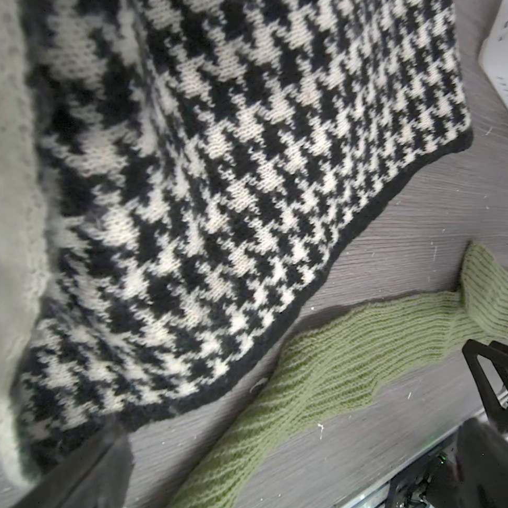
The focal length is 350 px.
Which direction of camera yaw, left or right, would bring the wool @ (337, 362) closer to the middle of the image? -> right
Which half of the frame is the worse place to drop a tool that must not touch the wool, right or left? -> right
